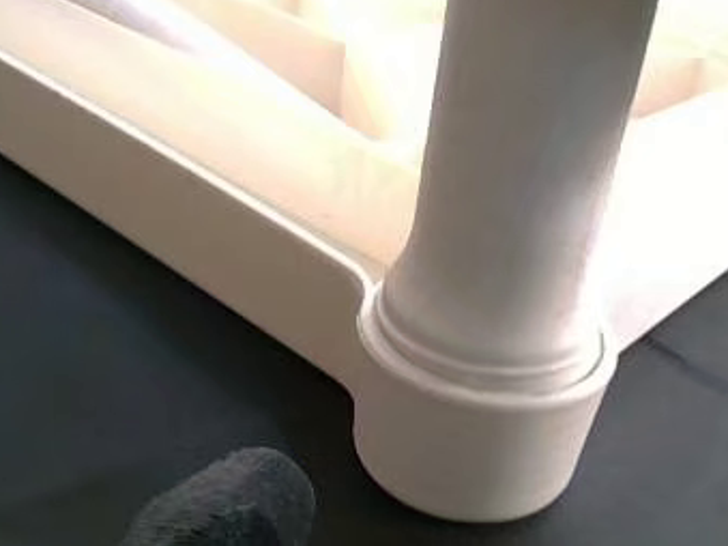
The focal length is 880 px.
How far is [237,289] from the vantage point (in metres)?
0.228

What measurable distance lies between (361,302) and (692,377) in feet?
0.372

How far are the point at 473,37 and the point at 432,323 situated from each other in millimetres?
53

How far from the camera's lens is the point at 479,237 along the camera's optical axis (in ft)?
0.500

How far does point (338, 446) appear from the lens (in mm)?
202

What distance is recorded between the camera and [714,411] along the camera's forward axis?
9.23 inches

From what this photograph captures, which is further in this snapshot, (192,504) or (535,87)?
(535,87)

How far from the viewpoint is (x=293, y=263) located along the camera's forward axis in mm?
206

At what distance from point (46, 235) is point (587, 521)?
172 mm

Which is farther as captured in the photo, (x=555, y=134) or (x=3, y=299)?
(x=3, y=299)

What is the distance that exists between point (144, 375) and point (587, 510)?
0.110m

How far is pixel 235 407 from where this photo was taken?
0.210m

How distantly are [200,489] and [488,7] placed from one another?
0.083 meters

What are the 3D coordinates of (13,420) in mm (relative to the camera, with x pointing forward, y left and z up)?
(202, 75, -33)

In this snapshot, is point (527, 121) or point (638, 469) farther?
point (638, 469)

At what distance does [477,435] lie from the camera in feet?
0.540

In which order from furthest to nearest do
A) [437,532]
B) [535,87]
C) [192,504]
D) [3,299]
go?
[3,299] > [437,532] > [535,87] > [192,504]

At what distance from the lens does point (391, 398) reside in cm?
16.9

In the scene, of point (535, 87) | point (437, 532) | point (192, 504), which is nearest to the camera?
point (192, 504)

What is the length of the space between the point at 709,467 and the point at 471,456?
8.2 cm

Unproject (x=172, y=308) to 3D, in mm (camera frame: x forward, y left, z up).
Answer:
(242, 49, -10)

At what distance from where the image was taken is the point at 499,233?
15.0 cm

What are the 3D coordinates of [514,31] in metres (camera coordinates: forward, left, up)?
(0.130, -0.022, 0.035)
